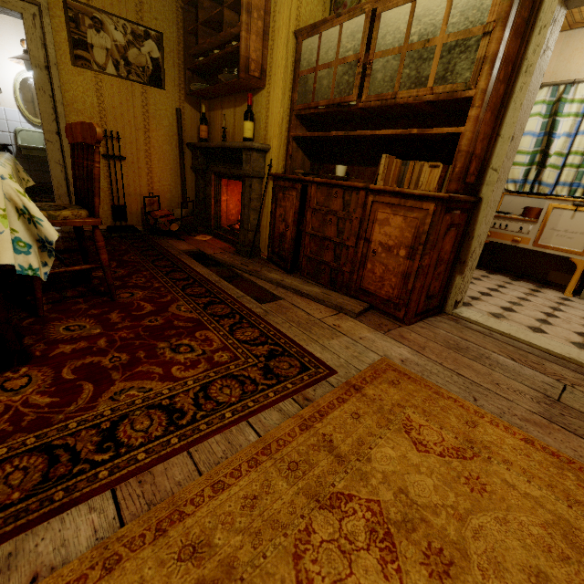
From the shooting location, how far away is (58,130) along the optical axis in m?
3.28

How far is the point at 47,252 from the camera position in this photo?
3.92 ft

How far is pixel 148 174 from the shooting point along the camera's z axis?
4008 mm

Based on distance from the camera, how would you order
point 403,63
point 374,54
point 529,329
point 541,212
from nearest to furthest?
point 403,63 < point 374,54 < point 529,329 < point 541,212

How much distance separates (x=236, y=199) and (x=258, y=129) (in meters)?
1.31

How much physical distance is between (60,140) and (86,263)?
6.99ft

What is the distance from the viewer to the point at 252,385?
139 centimetres

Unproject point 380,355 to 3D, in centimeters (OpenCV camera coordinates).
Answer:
(54, 39, 178)

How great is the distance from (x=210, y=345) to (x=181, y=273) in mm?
1263

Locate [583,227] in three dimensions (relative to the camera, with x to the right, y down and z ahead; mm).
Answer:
(3222, -711, 3227)

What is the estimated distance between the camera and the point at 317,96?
2.65m

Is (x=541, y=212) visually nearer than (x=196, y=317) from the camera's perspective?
No

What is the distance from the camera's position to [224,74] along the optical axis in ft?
9.73

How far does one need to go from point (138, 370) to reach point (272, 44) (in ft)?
10.5

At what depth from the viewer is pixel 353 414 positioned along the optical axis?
1.28 meters

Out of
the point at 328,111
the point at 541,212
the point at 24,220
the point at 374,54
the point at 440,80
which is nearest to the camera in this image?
the point at 24,220

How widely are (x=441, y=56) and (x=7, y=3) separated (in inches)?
155

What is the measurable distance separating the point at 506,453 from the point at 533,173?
4292mm

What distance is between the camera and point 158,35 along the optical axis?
3553 millimetres

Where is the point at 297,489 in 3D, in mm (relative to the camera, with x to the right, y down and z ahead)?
(16, 641, 947)

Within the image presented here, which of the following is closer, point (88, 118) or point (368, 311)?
point (368, 311)

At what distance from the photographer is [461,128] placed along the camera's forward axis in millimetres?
1855

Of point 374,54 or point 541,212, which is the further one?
point 541,212
